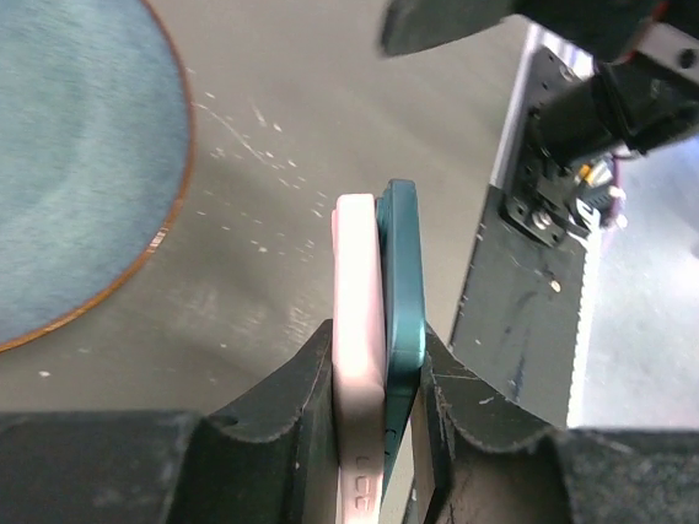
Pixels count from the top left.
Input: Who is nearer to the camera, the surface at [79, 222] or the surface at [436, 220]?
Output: The surface at [79, 222] is closest.
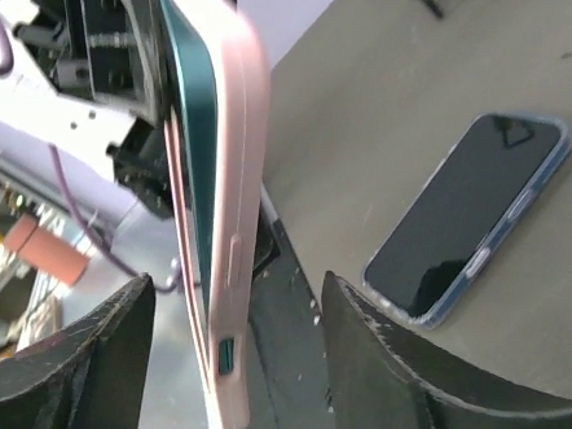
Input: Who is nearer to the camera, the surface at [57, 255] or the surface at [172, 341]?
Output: The surface at [172, 341] is closest.
